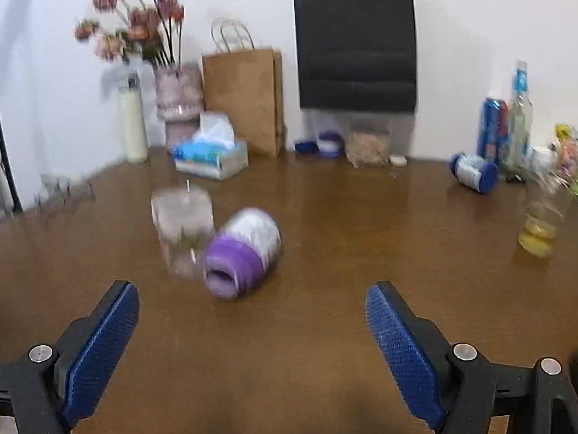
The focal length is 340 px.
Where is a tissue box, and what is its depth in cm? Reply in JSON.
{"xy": [231, 161], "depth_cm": 71.0}
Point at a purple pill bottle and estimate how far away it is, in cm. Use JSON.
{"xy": [244, 250], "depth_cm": 33.6}
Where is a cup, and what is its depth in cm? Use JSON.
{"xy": [543, 215], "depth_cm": 33.4}
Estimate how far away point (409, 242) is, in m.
0.422
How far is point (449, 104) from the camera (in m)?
0.693
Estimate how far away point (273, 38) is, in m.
0.796
